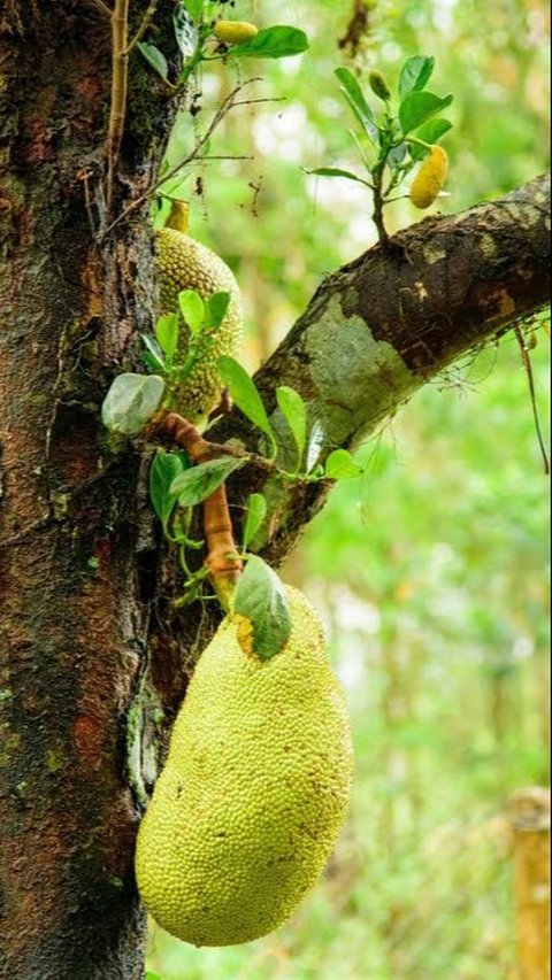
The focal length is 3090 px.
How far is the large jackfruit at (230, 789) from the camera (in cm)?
334.6
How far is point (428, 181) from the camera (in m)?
3.46
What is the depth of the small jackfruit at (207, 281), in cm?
363.9
